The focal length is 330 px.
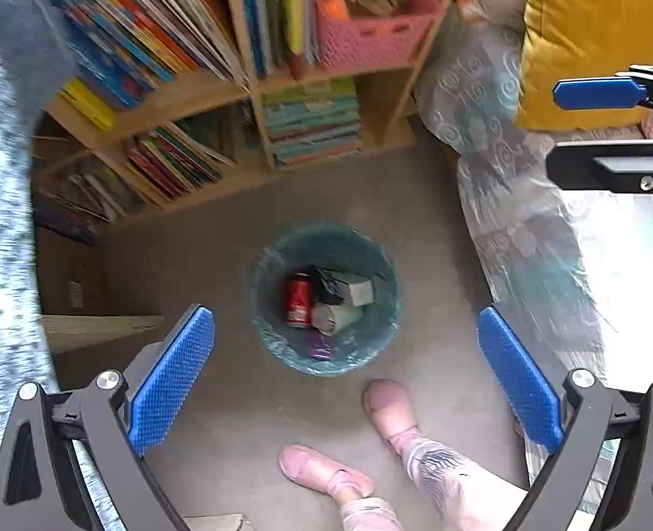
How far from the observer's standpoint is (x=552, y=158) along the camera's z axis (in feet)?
0.297

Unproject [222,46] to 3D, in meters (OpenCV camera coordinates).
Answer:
(-0.134, -0.263, 0.330)

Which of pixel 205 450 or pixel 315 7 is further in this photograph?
pixel 205 450

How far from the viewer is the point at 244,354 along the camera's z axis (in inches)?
30.38

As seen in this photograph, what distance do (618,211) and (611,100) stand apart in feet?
1.349

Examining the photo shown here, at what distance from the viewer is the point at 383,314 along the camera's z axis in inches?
22.57

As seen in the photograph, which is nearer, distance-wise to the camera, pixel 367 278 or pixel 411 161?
pixel 367 278

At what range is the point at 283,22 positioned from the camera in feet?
1.165

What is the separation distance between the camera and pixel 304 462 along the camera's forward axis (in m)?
0.710

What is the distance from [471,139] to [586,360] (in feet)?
1.576

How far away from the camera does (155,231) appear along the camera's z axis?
79.2 cm

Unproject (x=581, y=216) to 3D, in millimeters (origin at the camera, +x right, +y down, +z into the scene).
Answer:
(388, -62, 395)

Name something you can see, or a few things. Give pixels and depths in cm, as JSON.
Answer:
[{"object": "yellow cushion", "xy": [592, 8], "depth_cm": 21.5}, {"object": "teal-lined waste bin", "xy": [264, 316], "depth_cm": 54.9}, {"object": "red can", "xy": [298, 299], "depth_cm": 70.4}, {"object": "purple wrapper", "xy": [318, 345], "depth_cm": 63.0}, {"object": "wooden bookshelf", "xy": [248, 84], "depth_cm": 43.5}, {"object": "patterned cover", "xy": [533, 219], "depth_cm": 48.2}]

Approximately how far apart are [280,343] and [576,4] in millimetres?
657

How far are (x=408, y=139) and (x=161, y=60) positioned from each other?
68.3 centimetres

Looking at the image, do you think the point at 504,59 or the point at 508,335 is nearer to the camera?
the point at 508,335

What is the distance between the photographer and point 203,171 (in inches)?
29.04

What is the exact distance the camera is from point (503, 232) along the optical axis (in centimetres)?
58.1
